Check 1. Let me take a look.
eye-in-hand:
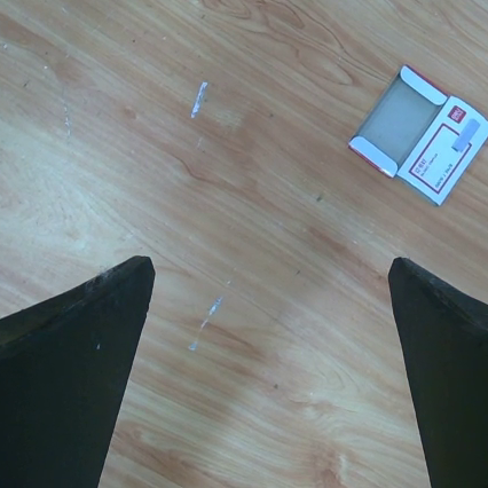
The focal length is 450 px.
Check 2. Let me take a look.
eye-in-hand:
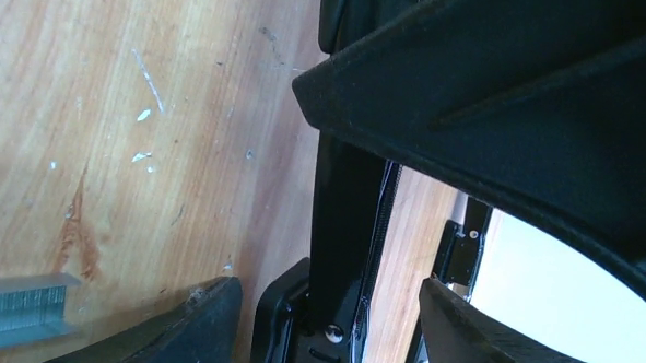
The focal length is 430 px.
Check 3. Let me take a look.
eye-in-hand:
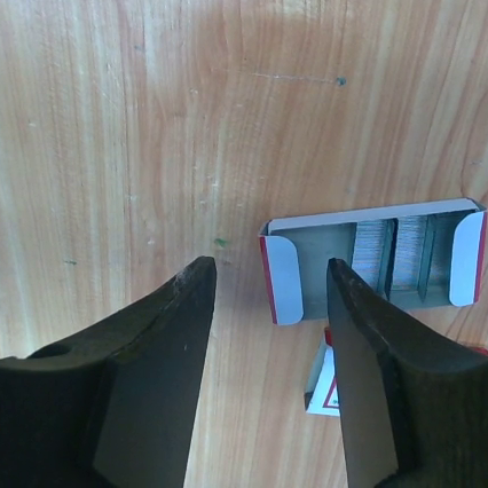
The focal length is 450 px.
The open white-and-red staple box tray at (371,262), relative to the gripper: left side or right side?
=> right
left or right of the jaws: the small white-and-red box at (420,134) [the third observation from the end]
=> right
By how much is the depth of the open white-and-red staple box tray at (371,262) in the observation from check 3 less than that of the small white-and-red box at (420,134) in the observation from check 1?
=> 6.3in
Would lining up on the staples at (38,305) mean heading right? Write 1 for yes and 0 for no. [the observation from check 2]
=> 0
